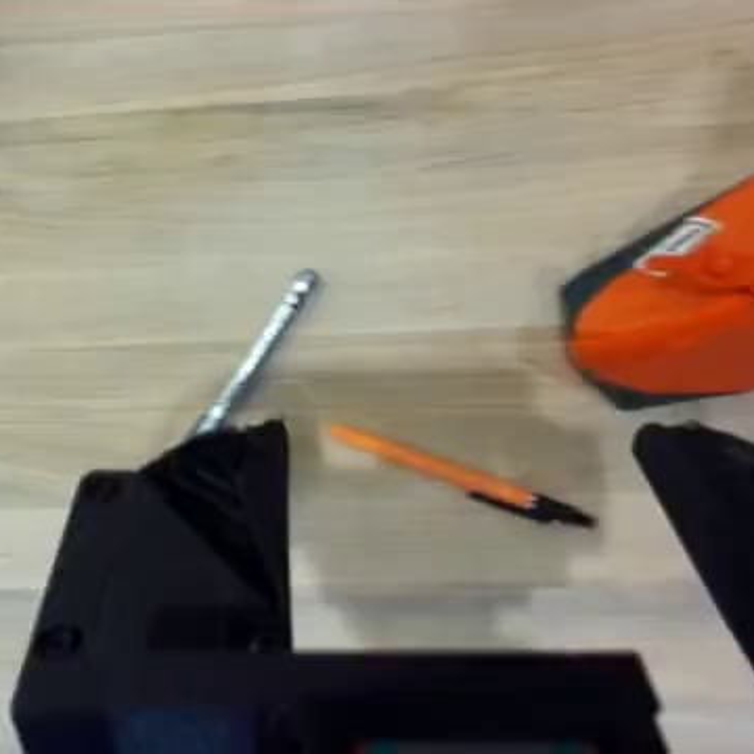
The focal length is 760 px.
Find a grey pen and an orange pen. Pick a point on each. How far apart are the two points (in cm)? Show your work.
Grey pen: pixel (239, 386), depth ≈ 42.8 cm
Orange pen: pixel (486, 489), depth ≈ 40.5 cm
Difference across the image ≈ 14.4 cm
Depth difference = 42.8 − 40.5 = 2.3 cm
Straight-line distance = √(difference across the image² + depth difference²) = √(14.4² + 2.3²) = 14.6 cm
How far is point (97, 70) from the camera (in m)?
0.451
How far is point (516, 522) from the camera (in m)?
0.412
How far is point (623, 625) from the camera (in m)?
0.403
